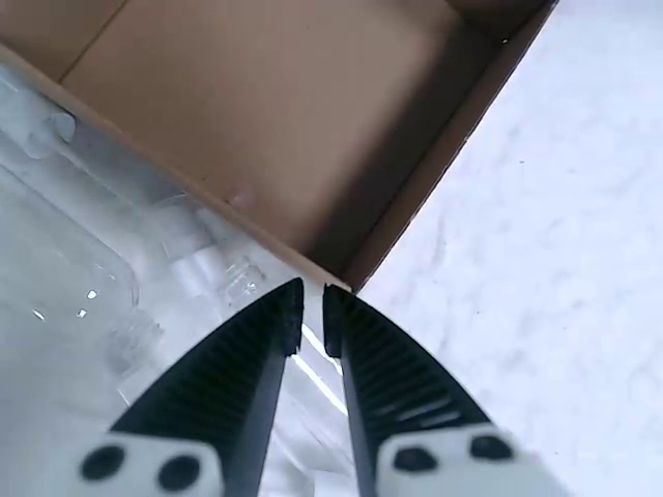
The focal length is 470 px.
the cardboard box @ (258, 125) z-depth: 221 millimetres
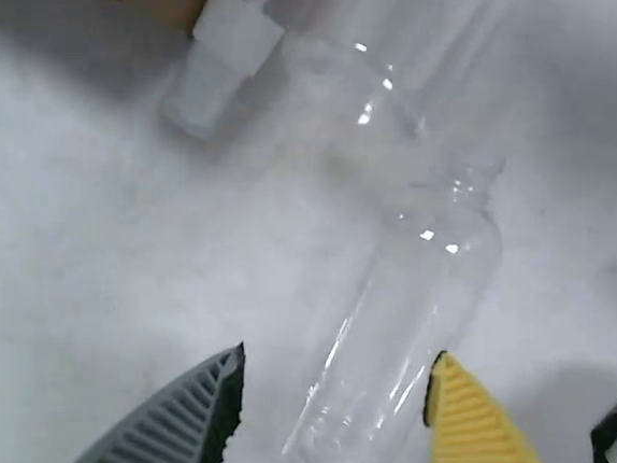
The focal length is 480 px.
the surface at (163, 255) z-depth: 182 millimetres
